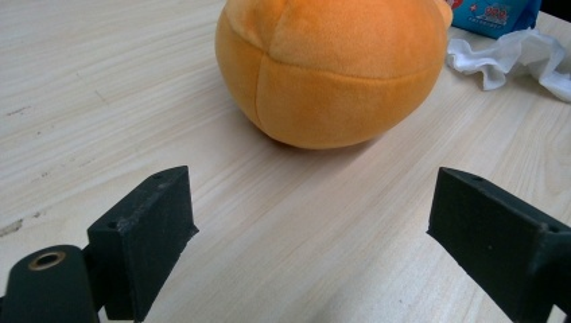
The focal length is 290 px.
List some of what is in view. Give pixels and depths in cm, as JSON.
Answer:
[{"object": "plush", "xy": [330, 66], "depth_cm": 11.6}]

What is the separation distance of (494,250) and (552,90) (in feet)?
0.912

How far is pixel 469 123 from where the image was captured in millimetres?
229

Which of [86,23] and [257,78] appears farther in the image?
[86,23]

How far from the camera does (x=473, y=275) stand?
80 millimetres

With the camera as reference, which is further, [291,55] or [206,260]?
[206,260]

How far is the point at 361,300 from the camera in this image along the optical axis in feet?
0.446

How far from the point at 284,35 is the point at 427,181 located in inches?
5.19

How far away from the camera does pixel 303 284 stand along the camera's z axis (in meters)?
0.137

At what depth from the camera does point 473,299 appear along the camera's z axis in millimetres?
143

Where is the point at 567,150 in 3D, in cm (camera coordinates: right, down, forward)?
(21.7, -0.9, 22.3)

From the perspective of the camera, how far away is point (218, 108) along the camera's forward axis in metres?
0.205

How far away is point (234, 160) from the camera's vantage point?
0.177m

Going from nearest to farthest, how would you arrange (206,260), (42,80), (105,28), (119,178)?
(206,260)
(119,178)
(42,80)
(105,28)

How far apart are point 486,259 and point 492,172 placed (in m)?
0.152

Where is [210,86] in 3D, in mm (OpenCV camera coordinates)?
(-56, -56, 218)

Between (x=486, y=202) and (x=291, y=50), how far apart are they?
84 mm

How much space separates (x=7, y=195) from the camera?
0.480 ft
